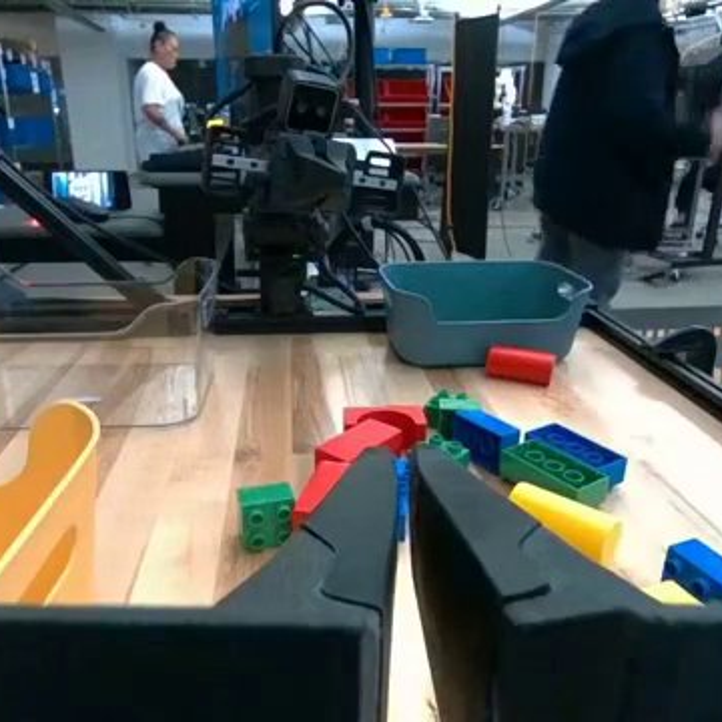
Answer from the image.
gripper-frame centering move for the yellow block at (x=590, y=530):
0.133 meters right, 0.159 meters down.
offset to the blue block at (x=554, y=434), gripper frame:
0.150 meters right, 0.158 meters down, 0.331 meters forward.
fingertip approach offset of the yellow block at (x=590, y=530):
0.212 meters.
